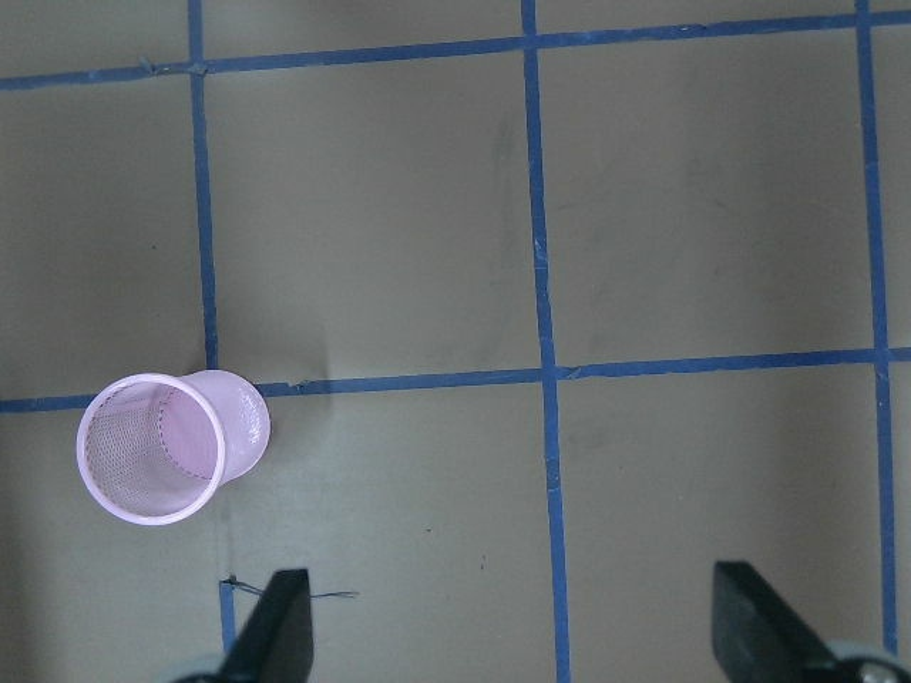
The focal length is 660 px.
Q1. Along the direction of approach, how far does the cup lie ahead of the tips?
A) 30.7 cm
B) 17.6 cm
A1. A) 30.7 cm

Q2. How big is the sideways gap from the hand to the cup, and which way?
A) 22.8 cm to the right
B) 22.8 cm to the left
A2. B) 22.8 cm to the left

